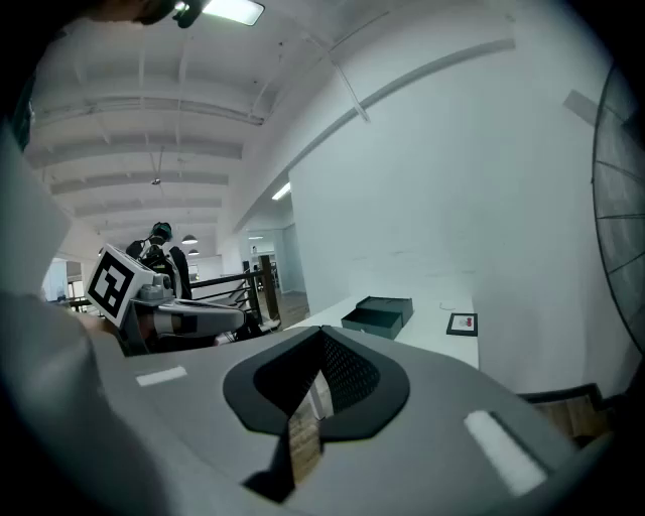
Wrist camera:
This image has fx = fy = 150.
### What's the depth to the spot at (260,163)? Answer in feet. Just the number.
6.3

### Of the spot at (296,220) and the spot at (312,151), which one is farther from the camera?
spot at (296,220)

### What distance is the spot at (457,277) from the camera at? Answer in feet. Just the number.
2.1

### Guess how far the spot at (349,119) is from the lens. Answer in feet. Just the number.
3.1

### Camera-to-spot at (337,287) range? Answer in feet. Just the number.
4.0

